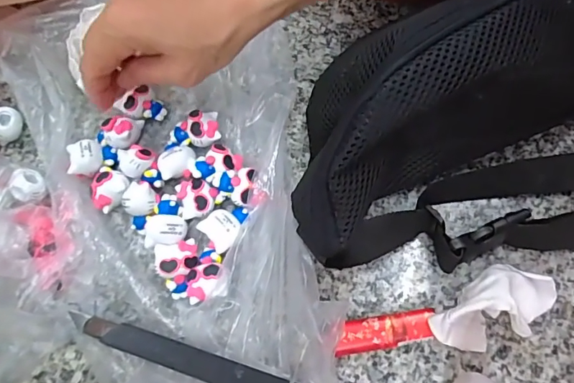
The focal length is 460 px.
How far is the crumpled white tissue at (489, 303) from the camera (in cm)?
27.4
